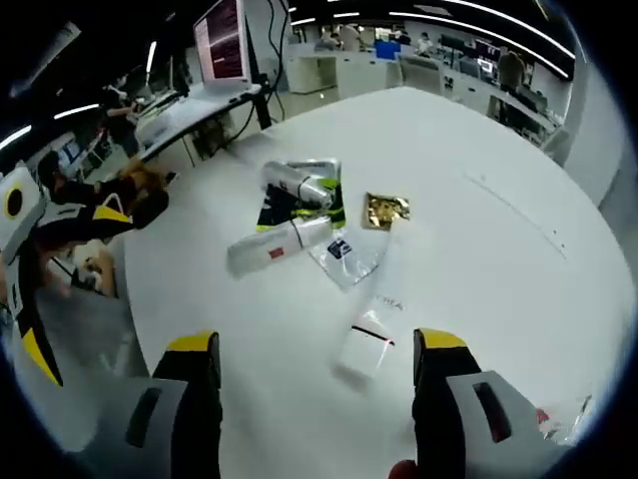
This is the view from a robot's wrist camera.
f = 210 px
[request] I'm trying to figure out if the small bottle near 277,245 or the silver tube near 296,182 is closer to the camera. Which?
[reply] The small bottle, it seems.
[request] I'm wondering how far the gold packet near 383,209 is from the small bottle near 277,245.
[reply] I get 14.6 cm.
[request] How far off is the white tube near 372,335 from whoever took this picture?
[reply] Maybe 15.7 cm.
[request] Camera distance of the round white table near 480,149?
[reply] Close to 37.9 cm.
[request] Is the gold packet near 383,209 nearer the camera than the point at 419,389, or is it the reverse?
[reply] The point at 419,389 is closer to the camera.
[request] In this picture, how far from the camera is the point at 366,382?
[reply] It's about 15.8 cm away.
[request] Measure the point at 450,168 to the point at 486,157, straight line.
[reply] Approximately 16.1 cm.
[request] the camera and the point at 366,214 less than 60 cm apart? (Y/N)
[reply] Y
